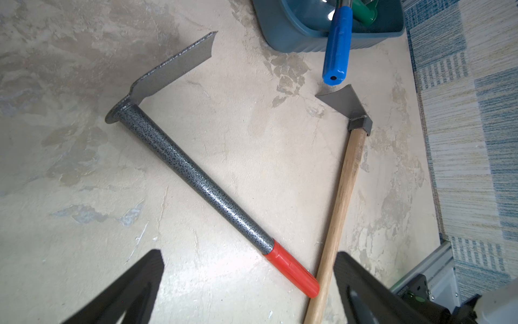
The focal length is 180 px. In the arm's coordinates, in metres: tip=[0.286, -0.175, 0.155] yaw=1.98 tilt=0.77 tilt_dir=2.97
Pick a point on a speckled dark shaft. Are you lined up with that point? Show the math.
Speckled dark shaft: pixel (130, 115)
Going straight down, the gripper lands at: (197, 219)
Offset right in the picture ≈ -0.072 m
Offset up in the picture ≈ 0.099 m
Picture right, in the arm's axes = (cos(yaw), sin(yaw)) = (cos(1.98), sin(1.98)) = (-0.398, 0.917)
Picture up, in the arm's axes = (-sin(yaw), cos(yaw)) = (-0.917, -0.398)
Move = offset right * picture right + offset up * picture up = -0.072 * (-0.398, 0.917) + 0.099 * (-0.917, -0.398) = (-0.062, -0.105) m
New position = tip + move = (0.286, -0.175) + (-0.062, -0.105) = (0.224, -0.280) m
Distance to move = sqrt((-0.062)^2 + (-0.105)^2) = 0.122 m
Lined up (within 0.02 m)? 0.122 >= 0.02, so no
